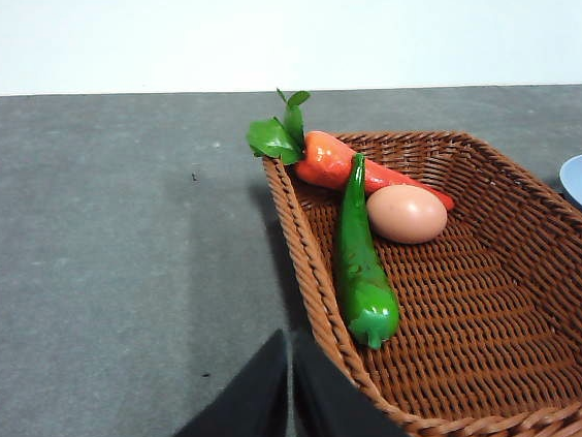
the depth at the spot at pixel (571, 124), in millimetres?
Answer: It's roughly 653 millimetres from the lens.
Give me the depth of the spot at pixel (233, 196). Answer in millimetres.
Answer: Around 438 millimetres.
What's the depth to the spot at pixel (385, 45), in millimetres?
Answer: Estimated at 734 millimetres.
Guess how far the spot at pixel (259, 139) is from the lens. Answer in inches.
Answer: Looks like 14.3 inches.
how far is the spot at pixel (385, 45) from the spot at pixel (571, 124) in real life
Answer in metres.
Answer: Around 0.288 metres.
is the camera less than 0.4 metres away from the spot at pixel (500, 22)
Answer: No.
